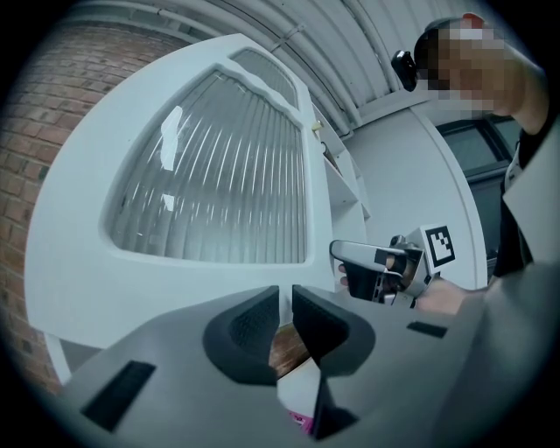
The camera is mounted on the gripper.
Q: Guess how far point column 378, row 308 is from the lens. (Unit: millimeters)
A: Roughly 57 mm.
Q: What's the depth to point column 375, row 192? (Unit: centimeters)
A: Roughly 100.2 cm.
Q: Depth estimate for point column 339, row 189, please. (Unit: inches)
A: Roughly 18.2 in.
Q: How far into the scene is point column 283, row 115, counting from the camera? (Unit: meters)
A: Roughly 0.199 m.
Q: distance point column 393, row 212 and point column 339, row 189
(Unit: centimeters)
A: Roughly 78.6 cm.
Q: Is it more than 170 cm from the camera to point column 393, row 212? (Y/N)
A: N.
